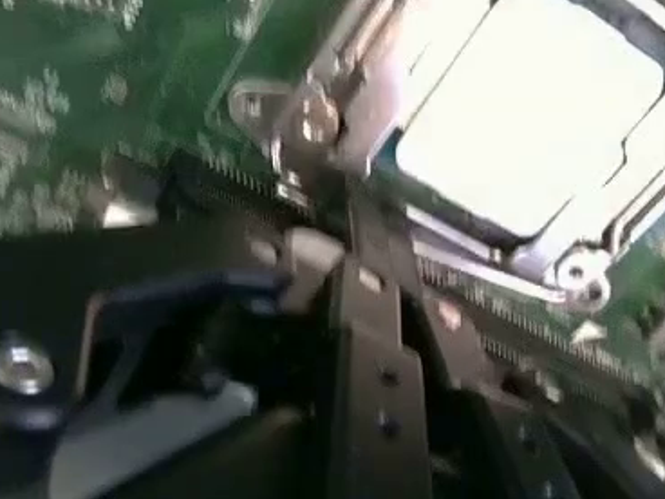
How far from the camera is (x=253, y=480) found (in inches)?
2.93

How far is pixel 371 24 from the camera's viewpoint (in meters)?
0.135

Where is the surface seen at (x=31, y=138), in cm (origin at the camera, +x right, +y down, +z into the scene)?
(-6.4, -2.4, 15.1)

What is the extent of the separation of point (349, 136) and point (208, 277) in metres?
0.057

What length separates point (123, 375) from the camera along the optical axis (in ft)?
0.313

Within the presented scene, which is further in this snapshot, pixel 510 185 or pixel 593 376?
pixel 593 376

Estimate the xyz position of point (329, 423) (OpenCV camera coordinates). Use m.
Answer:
(0.000, 0.019, 0.079)

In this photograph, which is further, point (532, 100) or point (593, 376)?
point (593, 376)

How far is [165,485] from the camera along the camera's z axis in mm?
69

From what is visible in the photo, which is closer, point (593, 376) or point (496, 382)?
point (496, 382)

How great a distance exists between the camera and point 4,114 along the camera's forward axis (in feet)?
0.485

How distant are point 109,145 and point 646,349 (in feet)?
0.467

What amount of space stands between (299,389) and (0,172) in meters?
0.092

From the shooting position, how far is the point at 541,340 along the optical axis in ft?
0.603

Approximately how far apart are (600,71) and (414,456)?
0.303ft

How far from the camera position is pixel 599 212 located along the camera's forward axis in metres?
0.158

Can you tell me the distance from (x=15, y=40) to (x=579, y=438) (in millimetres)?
126

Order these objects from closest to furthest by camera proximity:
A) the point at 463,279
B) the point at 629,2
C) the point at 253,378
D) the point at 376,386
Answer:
the point at 376,386
the point at 253,378
the point at 629,2
the point at 463,279

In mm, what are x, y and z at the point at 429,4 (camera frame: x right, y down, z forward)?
(18, -45, 132)

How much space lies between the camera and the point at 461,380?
0.106 m

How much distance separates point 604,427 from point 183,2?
0.107 meters

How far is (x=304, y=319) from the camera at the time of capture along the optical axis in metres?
0.112

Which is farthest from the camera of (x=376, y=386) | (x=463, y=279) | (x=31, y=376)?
(x=463, y=279)
